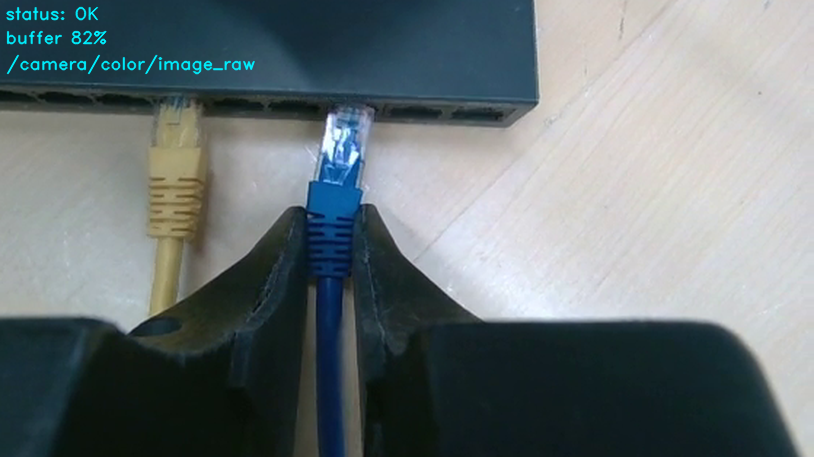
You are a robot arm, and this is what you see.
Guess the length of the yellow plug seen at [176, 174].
About 4.7 cm.
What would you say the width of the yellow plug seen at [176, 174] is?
My estimate is 1.3 cm.
